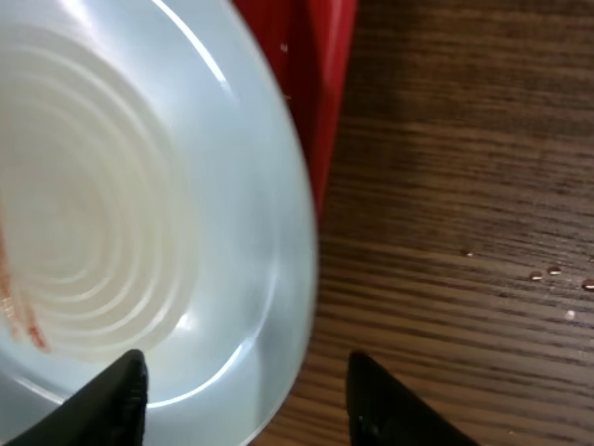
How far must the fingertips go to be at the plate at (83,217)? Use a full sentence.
The plate at (83,217) is located 7.7 cm from the end effector's fingertips.

